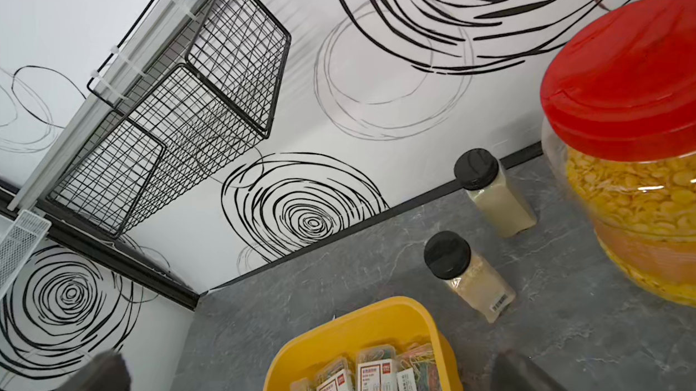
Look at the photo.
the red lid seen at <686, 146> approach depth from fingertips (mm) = 118
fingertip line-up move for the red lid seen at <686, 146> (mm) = right 199, up 4
